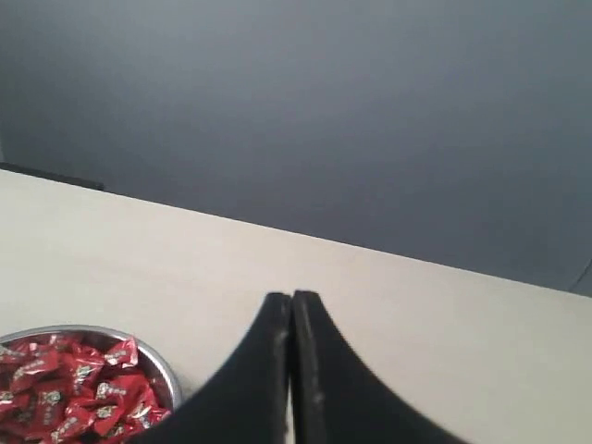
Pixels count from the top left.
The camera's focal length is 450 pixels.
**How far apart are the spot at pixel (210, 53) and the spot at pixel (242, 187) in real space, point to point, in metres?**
0.29 m

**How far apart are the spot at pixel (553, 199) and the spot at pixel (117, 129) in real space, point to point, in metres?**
0.90 m

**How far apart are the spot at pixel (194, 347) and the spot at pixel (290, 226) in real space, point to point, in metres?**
0.57 m

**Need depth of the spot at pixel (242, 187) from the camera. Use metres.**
1.00 m

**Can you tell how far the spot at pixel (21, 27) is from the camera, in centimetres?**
92 cm

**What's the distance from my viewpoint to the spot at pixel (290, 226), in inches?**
40 in

